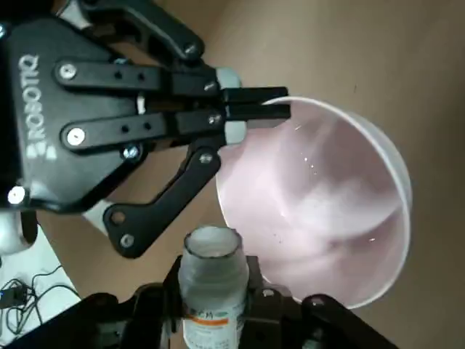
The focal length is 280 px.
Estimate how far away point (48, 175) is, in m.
0.112
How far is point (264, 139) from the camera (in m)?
0.198
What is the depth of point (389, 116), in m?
0.361
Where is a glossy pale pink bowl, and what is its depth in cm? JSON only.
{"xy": [315, 188], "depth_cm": 20.6}
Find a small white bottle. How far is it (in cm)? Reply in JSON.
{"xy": [213, 270], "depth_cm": 11.5}
